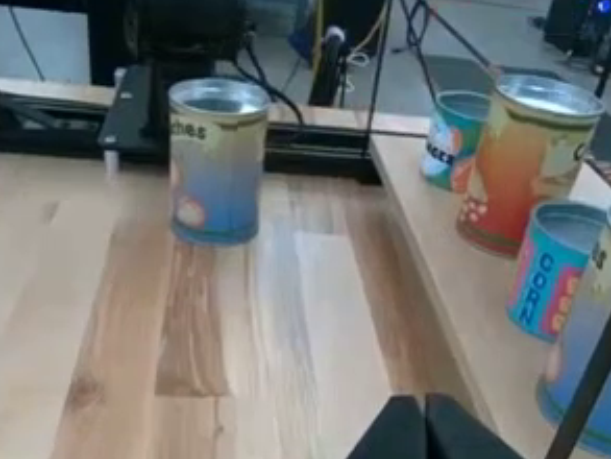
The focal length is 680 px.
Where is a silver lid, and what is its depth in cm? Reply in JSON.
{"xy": [543, 92], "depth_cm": 41.5}
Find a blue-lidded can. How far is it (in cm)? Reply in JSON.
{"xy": [561, 222], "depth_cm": 37.0}
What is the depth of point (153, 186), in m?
0.557
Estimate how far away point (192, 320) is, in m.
0.419
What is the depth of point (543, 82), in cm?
43.0
